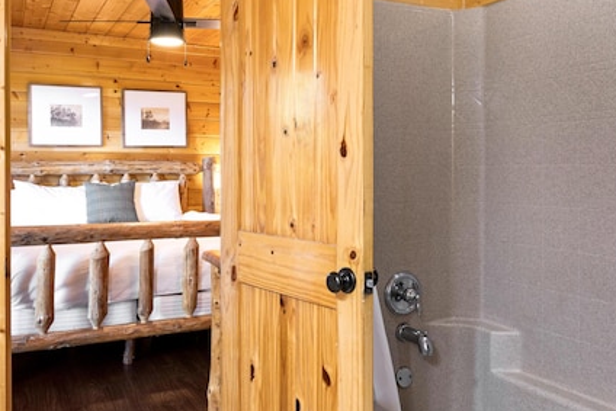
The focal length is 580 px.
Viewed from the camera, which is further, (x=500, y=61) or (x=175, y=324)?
(x=175, y=324)

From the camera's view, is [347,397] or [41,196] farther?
[41,196]

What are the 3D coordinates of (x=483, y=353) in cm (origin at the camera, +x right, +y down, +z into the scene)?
(72, 61, 241)

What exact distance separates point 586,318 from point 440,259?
0.61m

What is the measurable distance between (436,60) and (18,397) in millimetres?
2902

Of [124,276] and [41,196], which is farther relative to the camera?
[41,196]

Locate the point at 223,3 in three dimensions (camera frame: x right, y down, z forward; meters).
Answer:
(-0.31, -0.73, 2.11)

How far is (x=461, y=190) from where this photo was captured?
2.55 metres

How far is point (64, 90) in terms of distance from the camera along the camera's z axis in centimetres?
527

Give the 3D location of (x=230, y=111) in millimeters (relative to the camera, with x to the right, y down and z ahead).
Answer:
(-273, -332, 2055)

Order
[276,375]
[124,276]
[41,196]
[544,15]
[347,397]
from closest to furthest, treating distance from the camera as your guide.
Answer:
[347,397] < [276,375] < [544,15] < [124,276] < [41,196]

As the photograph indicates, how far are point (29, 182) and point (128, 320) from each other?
210cm

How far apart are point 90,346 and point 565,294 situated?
3416 mm

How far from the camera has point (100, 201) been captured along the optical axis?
4.88m

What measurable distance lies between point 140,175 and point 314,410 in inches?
169

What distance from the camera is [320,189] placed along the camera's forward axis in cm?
162

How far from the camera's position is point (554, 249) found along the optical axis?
227cm

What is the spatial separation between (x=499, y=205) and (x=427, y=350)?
29.2 inches

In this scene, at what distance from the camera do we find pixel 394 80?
7.83 ft

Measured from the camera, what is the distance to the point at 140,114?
553 centimetres

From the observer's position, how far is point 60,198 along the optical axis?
4.86 meters

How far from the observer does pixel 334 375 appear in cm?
157

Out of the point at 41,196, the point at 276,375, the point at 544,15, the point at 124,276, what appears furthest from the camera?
the point at 41,196
